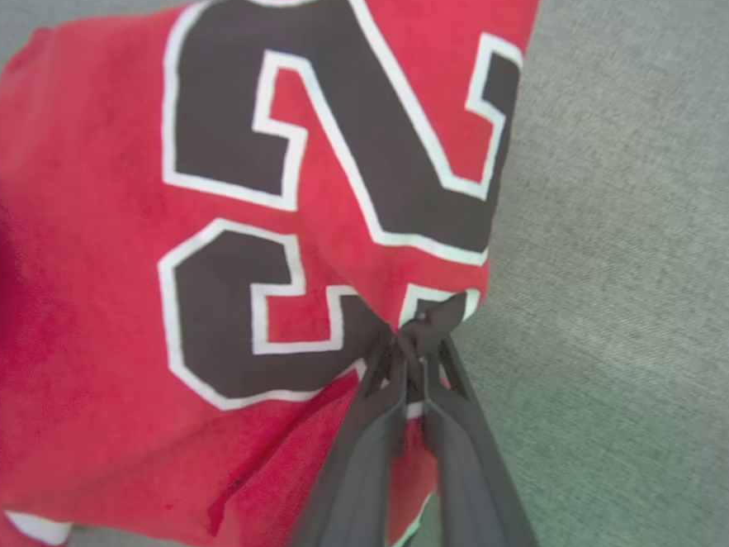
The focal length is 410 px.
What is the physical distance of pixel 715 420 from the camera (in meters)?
0.112

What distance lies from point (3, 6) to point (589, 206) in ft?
0.990

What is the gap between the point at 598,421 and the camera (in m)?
0.119

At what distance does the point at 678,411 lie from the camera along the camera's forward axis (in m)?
0.115

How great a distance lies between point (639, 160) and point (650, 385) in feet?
0.248

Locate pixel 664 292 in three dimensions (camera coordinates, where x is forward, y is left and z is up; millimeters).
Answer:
(121, -96, -6)

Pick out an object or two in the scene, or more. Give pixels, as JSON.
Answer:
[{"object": "garment", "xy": [90, 297]}]

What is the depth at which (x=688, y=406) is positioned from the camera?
4.50 inches

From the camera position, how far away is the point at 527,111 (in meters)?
0.143

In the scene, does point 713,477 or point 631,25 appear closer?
point 713,477

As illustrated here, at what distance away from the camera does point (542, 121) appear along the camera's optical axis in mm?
141

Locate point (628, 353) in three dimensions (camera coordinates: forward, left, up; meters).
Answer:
(0.120, -0.082, -0.025)

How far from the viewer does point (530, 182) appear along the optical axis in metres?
0.137

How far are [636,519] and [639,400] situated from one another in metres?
0.034

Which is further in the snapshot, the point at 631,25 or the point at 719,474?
the point at 631,25

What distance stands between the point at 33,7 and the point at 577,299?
0.946 ft

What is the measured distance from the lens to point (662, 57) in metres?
0.140
